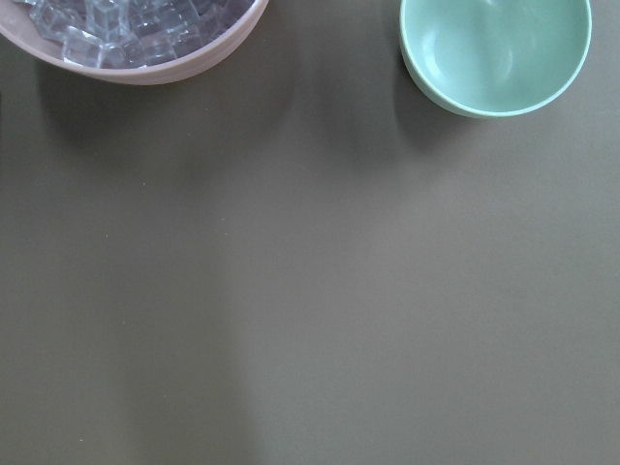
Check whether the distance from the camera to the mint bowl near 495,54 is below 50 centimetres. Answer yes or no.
Yes.
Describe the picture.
A pink bowl full of clear cubes and an empty mint-green bowl sit at the top of a plain grey surface.
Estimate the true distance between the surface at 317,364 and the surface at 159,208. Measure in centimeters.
That's roughly 17.4 centimetres.
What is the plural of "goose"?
The plural of "goose" is "geese".
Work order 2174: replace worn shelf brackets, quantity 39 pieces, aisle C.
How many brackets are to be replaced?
The work order calls for 39 pieces.
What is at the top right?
It is a mint-green bowl.
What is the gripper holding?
No gripper is visible in the photo, and nothing is seen being held.
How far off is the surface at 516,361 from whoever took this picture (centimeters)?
I'd estimate 36.1 centimetres.
